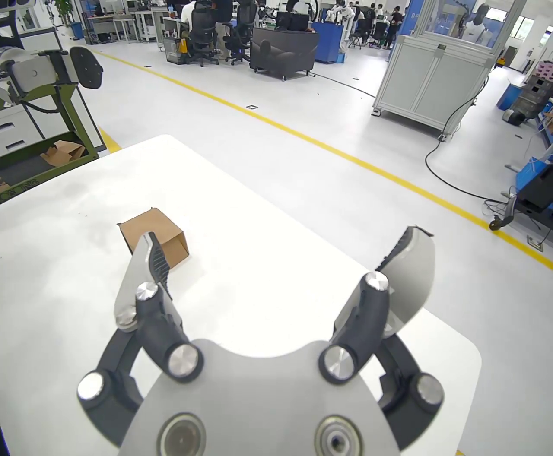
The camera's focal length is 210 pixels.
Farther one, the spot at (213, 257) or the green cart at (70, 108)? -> It would be the green cart at (70, 108).
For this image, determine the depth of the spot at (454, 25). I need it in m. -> The spot at (454, 25) sits about 1.533 meters away.
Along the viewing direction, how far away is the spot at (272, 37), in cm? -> The spot at (272, 37) sits about 242.5 centimeters away.
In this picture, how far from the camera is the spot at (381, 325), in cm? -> Estimated at 6.6 centimeters.
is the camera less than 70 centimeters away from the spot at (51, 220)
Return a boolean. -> True
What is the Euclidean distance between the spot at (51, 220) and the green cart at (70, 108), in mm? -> The distance is about 512 millimeters.
